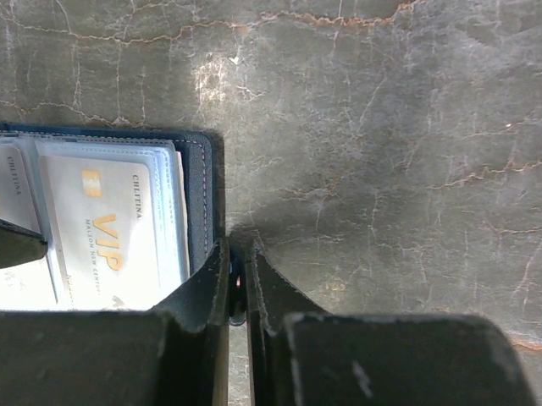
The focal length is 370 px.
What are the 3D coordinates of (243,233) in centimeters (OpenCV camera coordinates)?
(-1.2, 1.2, 15.2)

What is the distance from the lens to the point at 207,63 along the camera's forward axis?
132 mm

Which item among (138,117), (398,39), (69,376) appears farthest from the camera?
(138,117)

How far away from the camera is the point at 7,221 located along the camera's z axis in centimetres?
15.1

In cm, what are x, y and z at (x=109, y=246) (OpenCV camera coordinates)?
(-7.0, 1.9, 15.4)

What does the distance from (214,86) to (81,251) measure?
94 millimetres

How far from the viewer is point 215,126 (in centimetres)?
13.9

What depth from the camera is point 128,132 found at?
5.81 inches

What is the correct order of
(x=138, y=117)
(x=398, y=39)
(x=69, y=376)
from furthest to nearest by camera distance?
(x=138, y=117), (x=398, y=39), (x=69, y=376)

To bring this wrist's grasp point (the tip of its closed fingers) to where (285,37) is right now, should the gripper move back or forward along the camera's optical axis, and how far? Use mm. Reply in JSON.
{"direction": "back", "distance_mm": 24}

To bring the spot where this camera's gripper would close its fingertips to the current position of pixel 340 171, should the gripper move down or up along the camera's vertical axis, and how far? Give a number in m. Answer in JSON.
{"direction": "up", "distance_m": 0.029}

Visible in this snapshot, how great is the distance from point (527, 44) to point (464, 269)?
0.075m

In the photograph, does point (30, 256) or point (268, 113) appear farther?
point (30, 256)

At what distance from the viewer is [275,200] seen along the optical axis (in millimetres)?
144

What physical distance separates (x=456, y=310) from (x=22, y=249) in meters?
0.184

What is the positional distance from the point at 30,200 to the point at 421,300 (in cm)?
17.2

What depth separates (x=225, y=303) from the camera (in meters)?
0.084

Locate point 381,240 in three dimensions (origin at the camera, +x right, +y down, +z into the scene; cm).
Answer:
(4.1, 1.4, 14.1)

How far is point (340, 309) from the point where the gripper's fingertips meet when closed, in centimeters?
5.0

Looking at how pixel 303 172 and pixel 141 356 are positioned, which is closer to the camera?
pixel 141 356

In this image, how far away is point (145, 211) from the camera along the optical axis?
14.5 centimetres

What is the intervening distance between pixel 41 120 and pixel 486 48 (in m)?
0.172

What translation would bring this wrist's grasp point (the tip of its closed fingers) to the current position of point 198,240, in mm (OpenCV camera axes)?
(-17, -1, 3)

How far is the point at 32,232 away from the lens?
0.522ft

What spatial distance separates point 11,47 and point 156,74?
6.9cm

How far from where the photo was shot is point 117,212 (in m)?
0.148

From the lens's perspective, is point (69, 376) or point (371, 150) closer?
point (69, 376)
